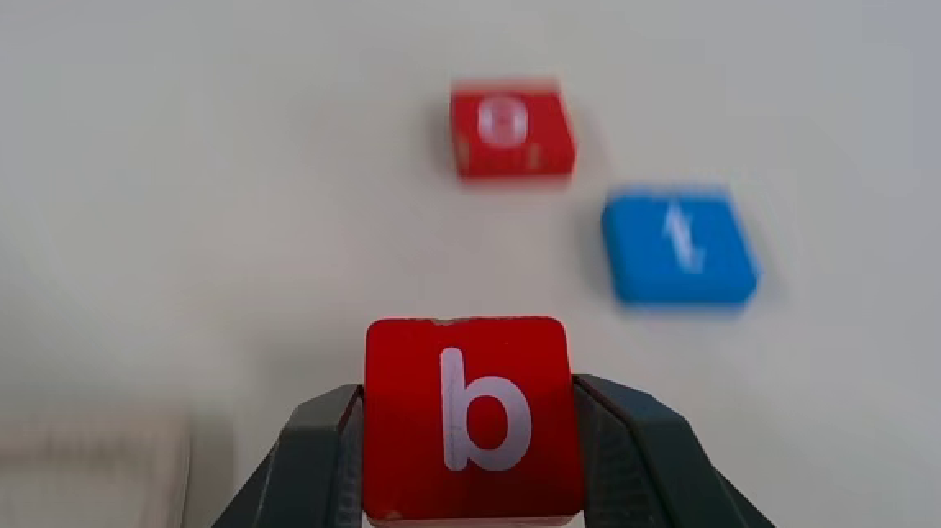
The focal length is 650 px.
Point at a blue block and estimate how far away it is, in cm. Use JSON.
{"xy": [677, 250], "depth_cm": 16.0}
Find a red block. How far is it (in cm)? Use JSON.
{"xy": [469, 425], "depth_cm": 9.8}
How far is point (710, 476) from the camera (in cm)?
6.8
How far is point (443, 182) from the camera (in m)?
0.183
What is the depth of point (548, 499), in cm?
9.3
